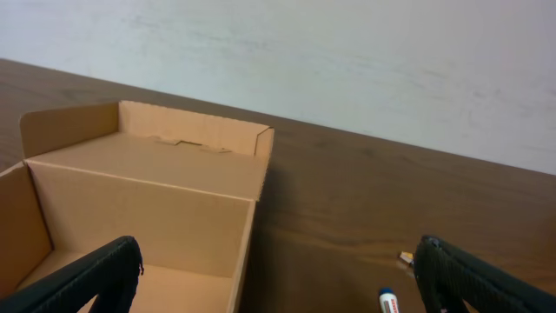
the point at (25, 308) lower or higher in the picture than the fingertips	lower
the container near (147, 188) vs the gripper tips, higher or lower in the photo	higher
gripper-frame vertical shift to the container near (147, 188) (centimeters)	4.8 down
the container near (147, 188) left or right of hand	left
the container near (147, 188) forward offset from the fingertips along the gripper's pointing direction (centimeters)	12.4
